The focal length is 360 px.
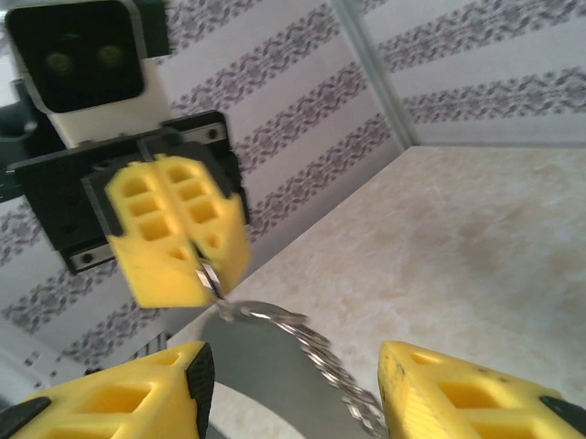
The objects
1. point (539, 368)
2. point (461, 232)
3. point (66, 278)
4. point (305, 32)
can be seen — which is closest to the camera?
point (539, 368)

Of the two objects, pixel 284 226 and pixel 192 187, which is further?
pixel 284 226

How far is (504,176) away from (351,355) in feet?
1.220

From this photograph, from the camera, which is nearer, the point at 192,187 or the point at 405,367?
the point at 405,367

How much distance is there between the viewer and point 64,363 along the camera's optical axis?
17.19 inches

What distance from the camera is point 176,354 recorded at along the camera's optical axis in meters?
0.083

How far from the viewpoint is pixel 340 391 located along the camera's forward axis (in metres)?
0.137

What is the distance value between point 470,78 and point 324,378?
67.9 cm

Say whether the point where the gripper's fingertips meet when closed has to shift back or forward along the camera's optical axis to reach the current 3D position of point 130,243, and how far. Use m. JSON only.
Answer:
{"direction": "forward", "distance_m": 0.034}

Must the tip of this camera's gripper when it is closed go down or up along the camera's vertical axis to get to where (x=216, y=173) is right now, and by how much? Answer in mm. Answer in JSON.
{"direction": "up", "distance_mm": 57}

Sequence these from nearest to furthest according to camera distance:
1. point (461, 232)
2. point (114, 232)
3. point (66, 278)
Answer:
point (114, 232) → point (461, 232) → point (66, 278)

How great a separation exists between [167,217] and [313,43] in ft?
2.467

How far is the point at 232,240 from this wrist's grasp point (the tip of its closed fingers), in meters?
0.058

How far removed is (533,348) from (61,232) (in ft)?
1.261

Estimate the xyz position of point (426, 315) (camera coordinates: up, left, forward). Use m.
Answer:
(-0.111, -0.159, 0.428)

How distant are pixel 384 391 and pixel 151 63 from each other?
0.504 ft

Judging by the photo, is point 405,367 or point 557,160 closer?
point 405,367

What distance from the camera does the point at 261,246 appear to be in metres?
0.828

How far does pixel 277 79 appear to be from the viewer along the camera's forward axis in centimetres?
76.5

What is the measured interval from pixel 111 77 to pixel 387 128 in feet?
2.692

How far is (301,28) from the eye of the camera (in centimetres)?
76.0

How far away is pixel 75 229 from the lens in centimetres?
17.1

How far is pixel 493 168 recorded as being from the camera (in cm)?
59.6

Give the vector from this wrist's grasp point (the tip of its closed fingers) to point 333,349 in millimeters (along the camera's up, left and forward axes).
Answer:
(-129, -52, 373)

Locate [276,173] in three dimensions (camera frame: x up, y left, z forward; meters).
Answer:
(0.112, 0.038, 0.807)

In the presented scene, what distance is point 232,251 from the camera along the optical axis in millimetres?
137

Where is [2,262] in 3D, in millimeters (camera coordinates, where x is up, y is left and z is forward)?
(-71, 530, 649)
